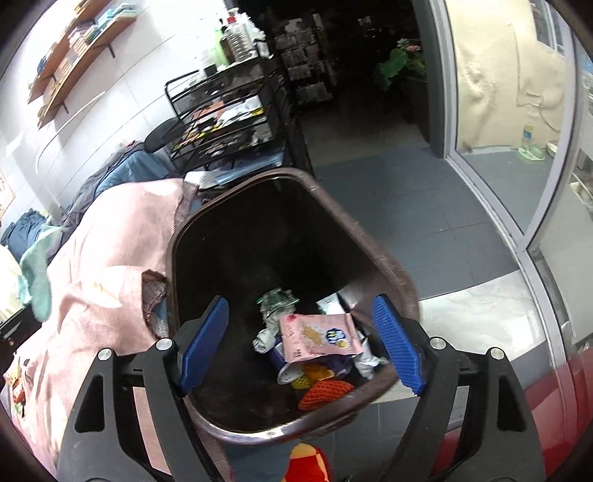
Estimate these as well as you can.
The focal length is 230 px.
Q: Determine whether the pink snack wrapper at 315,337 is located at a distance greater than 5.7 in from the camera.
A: yes
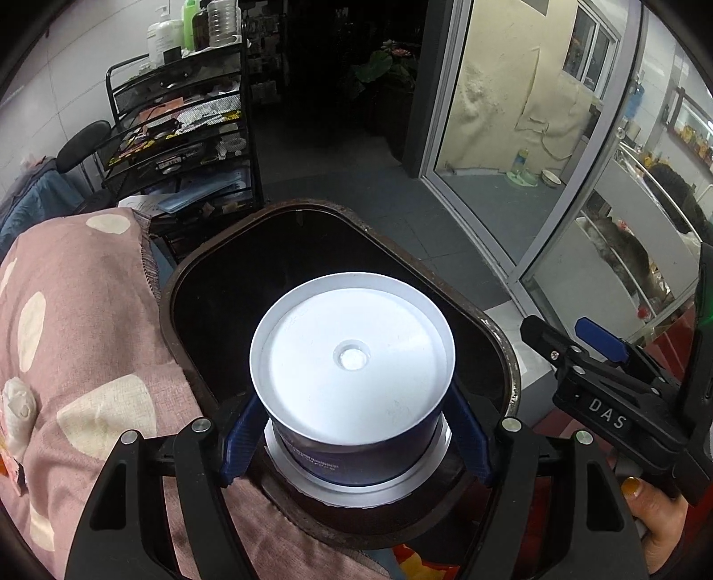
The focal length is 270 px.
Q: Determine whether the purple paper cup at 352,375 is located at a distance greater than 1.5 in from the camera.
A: yes
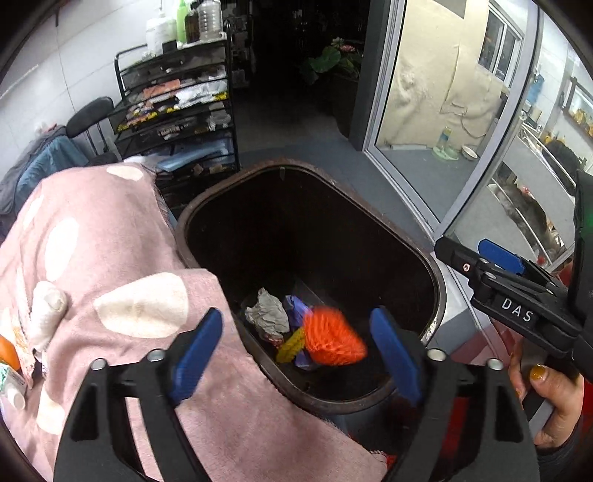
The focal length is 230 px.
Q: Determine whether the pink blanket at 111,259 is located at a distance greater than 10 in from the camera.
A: no
